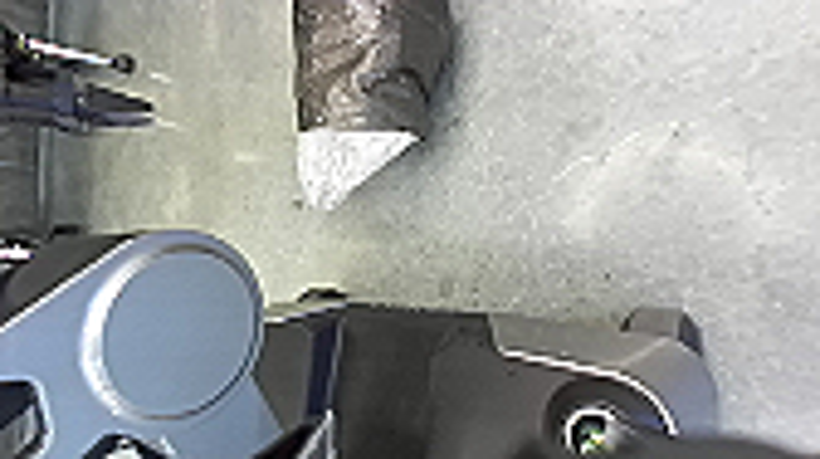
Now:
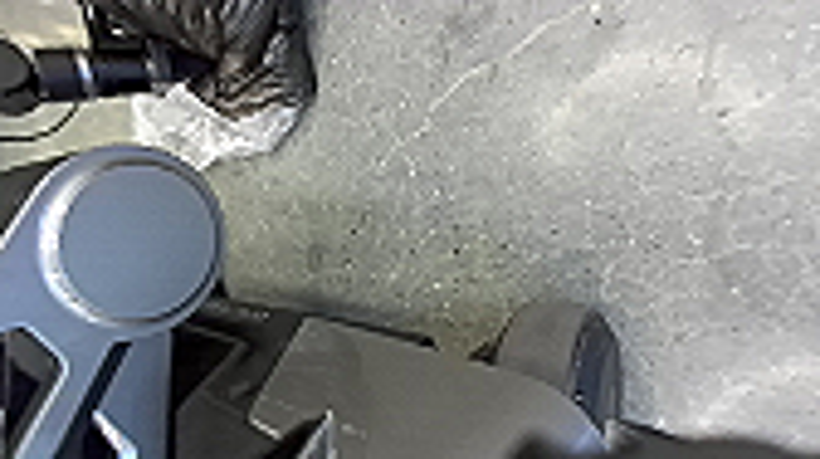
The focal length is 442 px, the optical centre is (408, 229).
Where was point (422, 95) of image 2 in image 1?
[545, 172]
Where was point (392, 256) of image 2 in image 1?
[516, 285]
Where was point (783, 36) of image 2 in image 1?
[795, 148]
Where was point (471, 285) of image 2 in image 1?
[581, 305]
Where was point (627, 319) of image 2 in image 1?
[705, 325]
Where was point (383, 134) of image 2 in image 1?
[512, 197]
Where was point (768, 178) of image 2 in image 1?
[793, 231]
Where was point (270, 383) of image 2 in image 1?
[495, 340]
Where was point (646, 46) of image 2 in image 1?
[709, 149]
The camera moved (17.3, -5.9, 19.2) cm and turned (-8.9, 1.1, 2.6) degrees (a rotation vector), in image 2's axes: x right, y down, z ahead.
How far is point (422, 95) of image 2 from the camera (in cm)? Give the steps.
Same point in image 1: (545, 172)
Lens distortion: small
Without the rotation = (545, 172) rotated by (8.9, -1.1, -2.6) degrees = (536, 95)
Disparity in x = 536 - 422 = 114 px
Pixels from centre = 536 - 408 = 128 px
Depth = (focal length × move right - pixels from centre × move ahead) / disparity = (442 × 17.3 - 128 × 19.2) / 114 = (7646.6 - 2457.6) / 114 = 5189 / 114 = 45.5 cm
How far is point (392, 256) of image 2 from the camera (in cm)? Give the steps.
Same point in image 1: (516, 285)
Lens distortion: small
Without the rotation = (516, 285) rotated by (8.9, -1.1, -2.6) degrees = (507, 211)
Disparity in x = 507 - 392 = 115 px
Pixels from centre = 507 - 408 = 99 px
Depth = (focal length × move right - pixels from centre × move ahead) / disparity = (442 × 17.3 - 99 × 19.2) / 115 = (7646.6 - 1900.8) / 115 = 5745.8 / 115 = 50.0 cm
